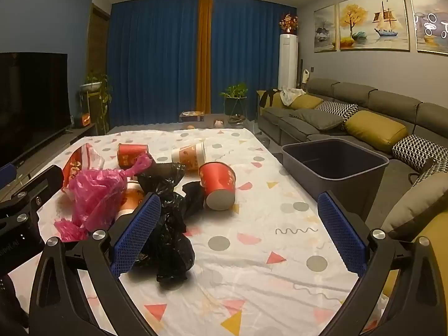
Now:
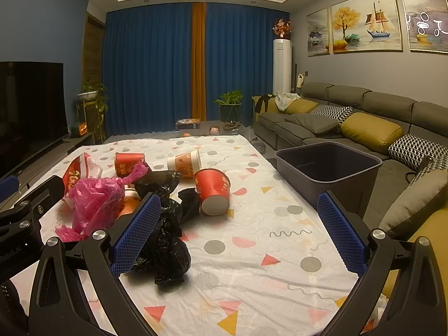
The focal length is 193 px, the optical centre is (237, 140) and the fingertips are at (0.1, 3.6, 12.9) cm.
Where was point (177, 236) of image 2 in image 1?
[180, 232]
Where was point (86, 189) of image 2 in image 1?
[87, 181]
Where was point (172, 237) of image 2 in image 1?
[176, 233]
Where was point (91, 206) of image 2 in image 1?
[91, 199]
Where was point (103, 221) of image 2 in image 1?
[104, 214]
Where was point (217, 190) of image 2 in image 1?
[222, 184]
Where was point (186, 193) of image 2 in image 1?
[191, 187]
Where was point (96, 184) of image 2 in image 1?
[97, 176]
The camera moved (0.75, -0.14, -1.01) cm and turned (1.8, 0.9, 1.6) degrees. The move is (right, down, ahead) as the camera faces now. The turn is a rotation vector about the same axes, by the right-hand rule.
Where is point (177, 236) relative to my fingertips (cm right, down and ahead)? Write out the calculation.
Match in image 1: (180, 232)
Lens distortion: too large to triangulate
Depth by eye ≈ 20.8 cm
Right of the camera ≈ -7.4 cm
Down from the camera ≈ 11.9 cm
Offset = (right, down, depth) − fingertips = (-7.4, 11.9, 20.8) − (0.1, 3.6, 12.9) = (-7.5, 8.3, 7.9) cm
Would closing now pinch that exact spot? no
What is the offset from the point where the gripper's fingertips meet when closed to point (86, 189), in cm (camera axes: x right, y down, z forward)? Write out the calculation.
Match in image 1: (87, 181)
Lens distortion: too large to triangulate
Depth by eye ≈ 21.0 cm
Right of the camera ≈ -22.0 cm
Down from the camera ≈ 7.2 cm
Offset = (right, down, depth) − fingertips = (-22.0, 7.2, 21.0) − (0.1, 3.6, 12.9) = (-22.1, 3.6, 8.1) cm
Would closing now pinch that exact spot? no
